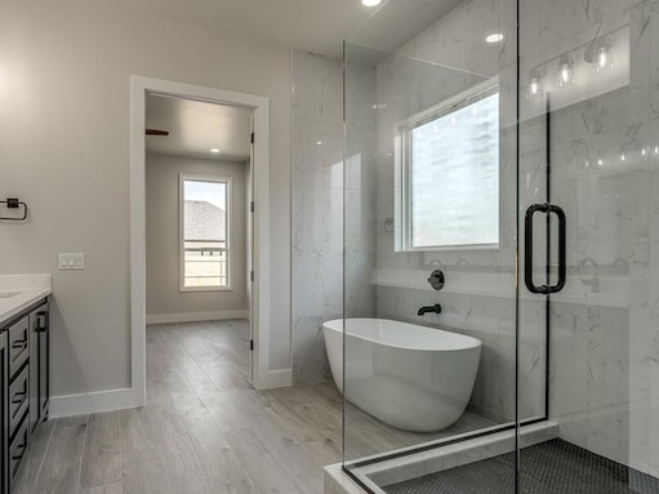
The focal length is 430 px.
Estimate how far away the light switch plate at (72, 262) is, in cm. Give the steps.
Endpoints: (57, 261), (84, 261)
True size ≈ 18.6 cm
Apparent size = 84 - 57 = 27 px
Distance from the camera = focal length * true size / apparent size = 430 * 18.6 / 27 = 296.2 cm
